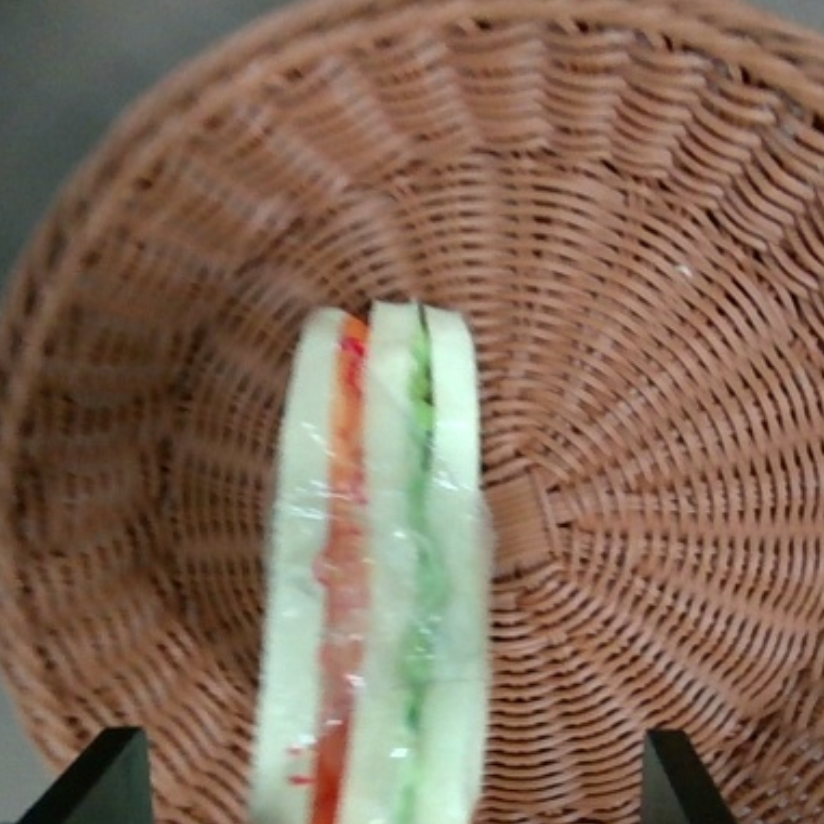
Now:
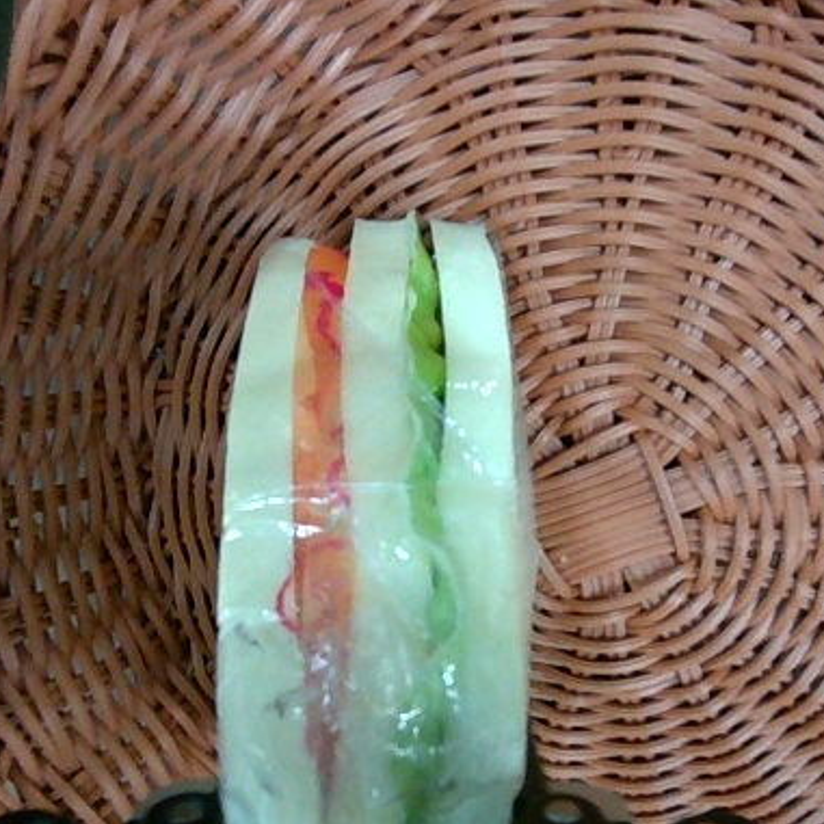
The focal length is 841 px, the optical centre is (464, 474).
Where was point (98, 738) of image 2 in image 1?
[119, 666]
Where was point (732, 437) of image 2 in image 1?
[594, 473]
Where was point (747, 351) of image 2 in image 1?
[608, 414]
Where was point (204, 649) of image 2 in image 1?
[199, 605]
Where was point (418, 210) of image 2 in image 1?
[395, 298]
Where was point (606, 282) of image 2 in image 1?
[515, 359]
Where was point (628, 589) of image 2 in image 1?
[518, 576]
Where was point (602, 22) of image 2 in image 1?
[524, 180]
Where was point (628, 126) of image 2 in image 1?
[536, 253]
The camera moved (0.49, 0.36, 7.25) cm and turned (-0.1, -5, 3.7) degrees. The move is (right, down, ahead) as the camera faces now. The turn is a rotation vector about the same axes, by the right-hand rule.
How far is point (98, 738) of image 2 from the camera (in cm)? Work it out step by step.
Same point in image 1: (119, 666)
Lens distortion: small
With the camera's turn undone = (119, 666) rotated by (0.1, 5, -3.7) degrees = (215, 678)
Disparity in x = 215 - 98 = 117 px
Pixels from centre = 215 - 464 = -249 px
Depth = (focal length * move right - pixels from centre * move ahead) / disparity = (841 * 0.49 - (-249) * 7.25) / 117 = (412.09 - (-1805.25)) / 117 = 2217.34 / 117 = 19.0 cm
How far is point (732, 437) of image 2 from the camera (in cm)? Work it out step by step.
Same point in image 1: (594, 473)
Lens distortion: small
With the camera's turn undone = (594, 473) rotated by (0.1, 5, -3.7) degrees = (670, 461)
Disparity in x = 670 - 732 = -62 px
Pixels from centre = 670 - 464 = 206 px
Depth = (focal length * move right - pixels from centre * move ahead) / disparity = (841 * 0.49 - 206 * 7.25) / (-62) = (412.09 - 1493.5) / (-62) = -1081.41 / (-62) = 17.4 cm
